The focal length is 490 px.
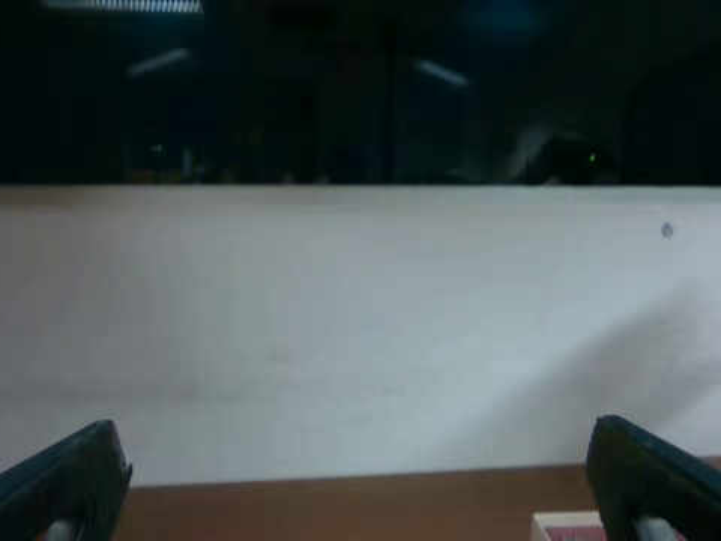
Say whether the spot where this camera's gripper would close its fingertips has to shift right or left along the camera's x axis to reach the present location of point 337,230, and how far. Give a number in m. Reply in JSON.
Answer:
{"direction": "left", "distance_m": 0.029}

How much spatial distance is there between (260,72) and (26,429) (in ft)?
1.71

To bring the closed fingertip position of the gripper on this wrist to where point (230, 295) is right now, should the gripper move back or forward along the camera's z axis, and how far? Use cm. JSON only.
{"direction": "forward", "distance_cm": 51.2}

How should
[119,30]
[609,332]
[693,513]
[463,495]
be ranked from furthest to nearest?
[609,332]
[463,495]
[119,30]
[693,513]

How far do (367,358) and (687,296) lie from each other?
1.496 ft

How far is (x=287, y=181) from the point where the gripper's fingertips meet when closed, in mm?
529

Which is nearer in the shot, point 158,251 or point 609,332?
point 158,251

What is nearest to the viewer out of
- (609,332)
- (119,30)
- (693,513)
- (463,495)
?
(693,513)

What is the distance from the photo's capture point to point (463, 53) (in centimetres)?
59.9

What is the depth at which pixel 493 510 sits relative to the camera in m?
0.58

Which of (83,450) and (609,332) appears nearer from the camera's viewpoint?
(83,450)

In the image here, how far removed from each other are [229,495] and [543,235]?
521mm

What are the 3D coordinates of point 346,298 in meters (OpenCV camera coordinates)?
(-0.018, 0.035, 0.623)

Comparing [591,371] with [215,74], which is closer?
[215,74]

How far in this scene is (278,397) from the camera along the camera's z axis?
2.064ft

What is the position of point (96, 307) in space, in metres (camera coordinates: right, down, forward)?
(-0.320, 0.045, 0.590)

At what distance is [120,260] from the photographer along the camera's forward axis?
1.925 feet

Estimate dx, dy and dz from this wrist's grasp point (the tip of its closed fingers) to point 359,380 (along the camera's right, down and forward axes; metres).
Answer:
(-0.001, 0.110, 0.543)

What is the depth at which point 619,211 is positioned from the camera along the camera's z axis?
64.8 centimetres

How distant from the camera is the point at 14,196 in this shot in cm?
56.3

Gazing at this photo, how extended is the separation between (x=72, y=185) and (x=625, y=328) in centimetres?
73.4

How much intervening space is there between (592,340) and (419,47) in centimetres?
45.0

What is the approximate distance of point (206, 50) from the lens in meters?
0.57

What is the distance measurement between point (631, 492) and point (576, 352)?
2.104 feet

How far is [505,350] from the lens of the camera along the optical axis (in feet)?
2.15

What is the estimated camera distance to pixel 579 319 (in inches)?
26.04

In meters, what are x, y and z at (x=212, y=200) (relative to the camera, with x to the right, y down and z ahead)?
(-0.179, -0.084, 0.590)
